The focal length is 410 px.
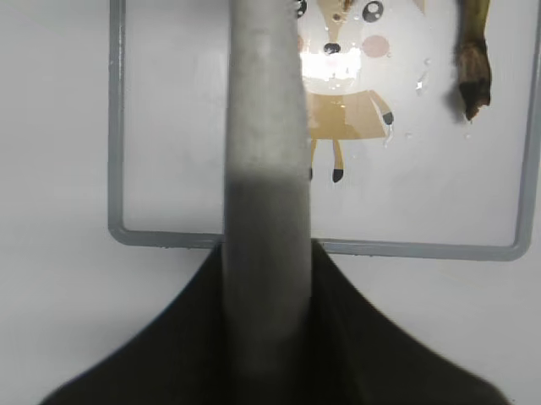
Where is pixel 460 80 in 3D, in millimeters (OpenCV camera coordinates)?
(94, -54, 210)

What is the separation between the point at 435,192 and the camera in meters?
0.219

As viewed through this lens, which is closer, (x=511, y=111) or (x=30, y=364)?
(x=511, y=111)

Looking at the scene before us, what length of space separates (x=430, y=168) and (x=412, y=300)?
0.075m

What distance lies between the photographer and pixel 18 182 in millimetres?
231

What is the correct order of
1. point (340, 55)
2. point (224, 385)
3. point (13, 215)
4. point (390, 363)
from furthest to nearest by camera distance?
point (13, 215)
point (340, 55)
point (224, 385)
point (390, 363)

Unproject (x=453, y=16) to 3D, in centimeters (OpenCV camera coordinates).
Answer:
(9.0, -8.5, 20.7)

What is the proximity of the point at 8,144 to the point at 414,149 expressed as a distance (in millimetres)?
218

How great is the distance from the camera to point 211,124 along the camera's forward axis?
21.8 centimetres

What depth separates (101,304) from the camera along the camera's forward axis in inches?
9.36

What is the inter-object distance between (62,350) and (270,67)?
0.229 meters

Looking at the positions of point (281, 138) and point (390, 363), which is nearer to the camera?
point (390, 363)

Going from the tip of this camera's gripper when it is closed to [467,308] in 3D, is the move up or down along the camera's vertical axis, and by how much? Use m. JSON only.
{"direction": "down", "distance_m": 0.042}

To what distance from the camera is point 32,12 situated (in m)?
0.219

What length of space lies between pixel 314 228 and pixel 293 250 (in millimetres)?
136

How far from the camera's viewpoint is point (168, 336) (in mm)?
73

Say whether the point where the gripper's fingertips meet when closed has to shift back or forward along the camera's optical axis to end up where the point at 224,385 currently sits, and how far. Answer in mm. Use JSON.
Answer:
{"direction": "back", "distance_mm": 33}

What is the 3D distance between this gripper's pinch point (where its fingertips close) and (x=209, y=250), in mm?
117

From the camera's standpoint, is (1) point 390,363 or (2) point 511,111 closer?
(1) point 390,363

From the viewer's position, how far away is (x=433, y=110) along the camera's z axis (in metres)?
0.213

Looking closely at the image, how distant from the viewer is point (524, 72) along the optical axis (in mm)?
209

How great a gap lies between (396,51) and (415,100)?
0.088ft

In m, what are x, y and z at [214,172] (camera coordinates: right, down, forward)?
(-0.031, -0.008, 0.221)

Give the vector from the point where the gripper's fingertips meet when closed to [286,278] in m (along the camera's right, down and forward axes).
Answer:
(0.004, -0.006, -0.034)

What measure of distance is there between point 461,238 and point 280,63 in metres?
0.172

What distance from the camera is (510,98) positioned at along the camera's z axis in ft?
0.692

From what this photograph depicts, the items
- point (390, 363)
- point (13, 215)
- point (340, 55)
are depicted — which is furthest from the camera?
point (13, 215)
